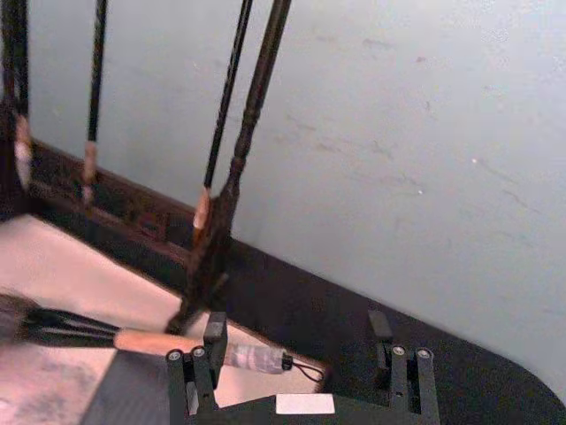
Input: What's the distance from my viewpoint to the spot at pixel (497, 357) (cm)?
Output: 40.6
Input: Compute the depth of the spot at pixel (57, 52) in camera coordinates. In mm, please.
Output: 516
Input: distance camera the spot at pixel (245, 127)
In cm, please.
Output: 27.3
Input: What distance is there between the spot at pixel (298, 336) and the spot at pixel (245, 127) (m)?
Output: 0.218
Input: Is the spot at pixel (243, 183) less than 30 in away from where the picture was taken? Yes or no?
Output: Yes.
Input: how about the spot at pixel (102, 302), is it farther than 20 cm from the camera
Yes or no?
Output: Yes.
